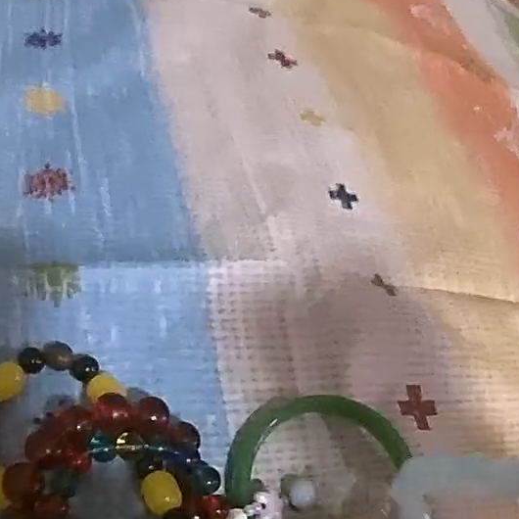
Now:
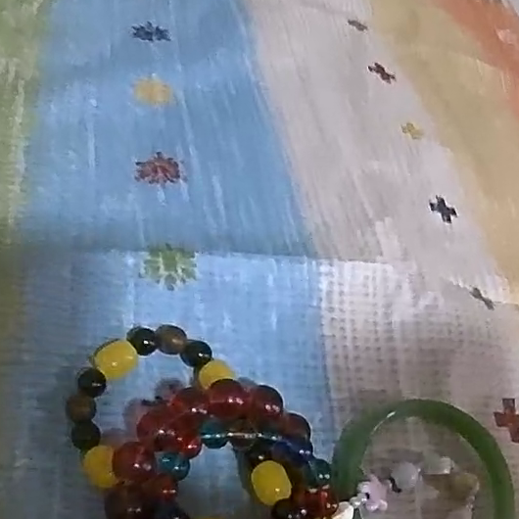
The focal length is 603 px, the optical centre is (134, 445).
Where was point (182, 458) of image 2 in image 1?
[71, 475]
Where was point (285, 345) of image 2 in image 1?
[175, 350]
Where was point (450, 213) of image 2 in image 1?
[351, 200]
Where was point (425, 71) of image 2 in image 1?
[330, 54]
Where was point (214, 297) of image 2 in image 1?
[101, 308]
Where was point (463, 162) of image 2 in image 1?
[368, 144]
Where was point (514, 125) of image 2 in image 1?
[424, 102]
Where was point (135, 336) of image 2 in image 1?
[23, 355]
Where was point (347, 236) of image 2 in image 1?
[237, 234]
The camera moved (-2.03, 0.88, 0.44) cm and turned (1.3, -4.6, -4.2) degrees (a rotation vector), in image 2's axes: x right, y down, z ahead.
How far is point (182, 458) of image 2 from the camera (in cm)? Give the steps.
In image 1: (71, 475)
Lens distortion: small
Corrected for the turn = (71, 475) rotated by (-1.3, 4.6, 4.2) degrees = (117, 486)
Parallax in x = 117 - 182 = -65 px
Pixels from centre = 117 - 134 = -17 px
Depth = (focal length * move right - pixels from centre * move ahead) / parallax = (603 * (-2.03) - (-17) * 0.44) / (-65) = (-1224.09 - (-7.48)) / (-65) = -1216.61 / (-65) = 18.7 cm
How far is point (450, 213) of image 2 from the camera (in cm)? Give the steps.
In image 1: (351, 200)
Lens distortion: too large to triangulate
Depth by eye ~ 25.0 cm
